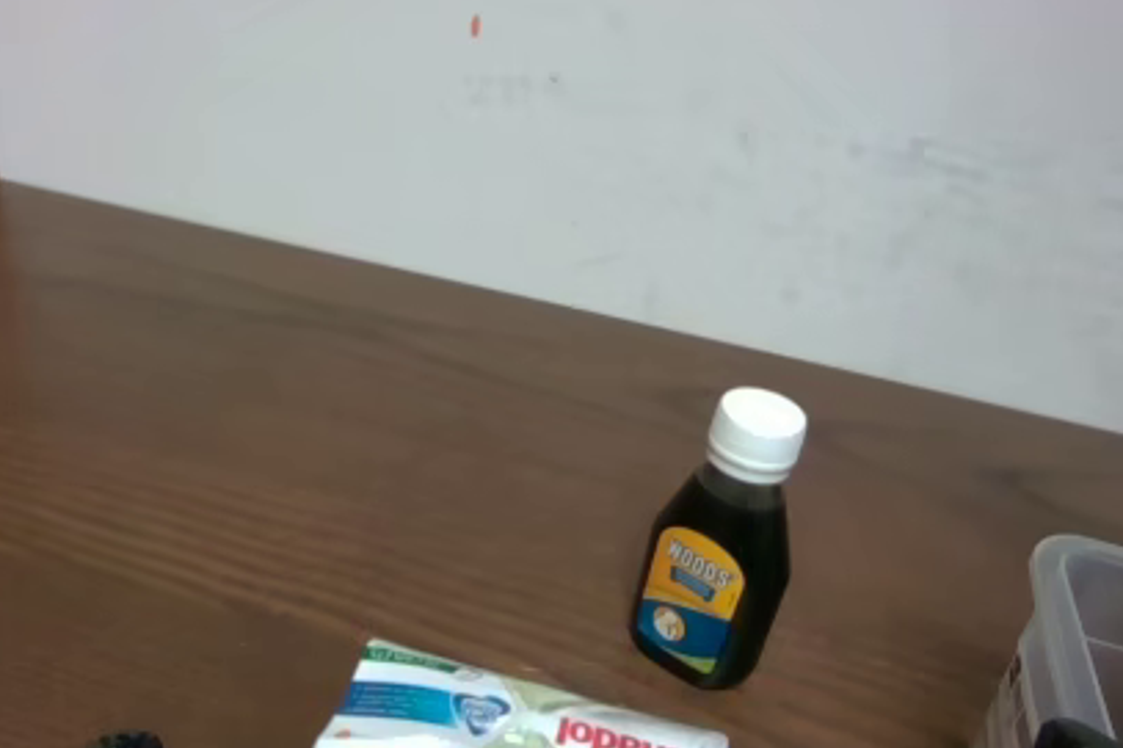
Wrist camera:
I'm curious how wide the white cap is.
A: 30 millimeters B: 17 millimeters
A
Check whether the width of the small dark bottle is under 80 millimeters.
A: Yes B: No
A
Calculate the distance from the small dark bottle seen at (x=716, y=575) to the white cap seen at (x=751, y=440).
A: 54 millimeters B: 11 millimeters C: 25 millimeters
A
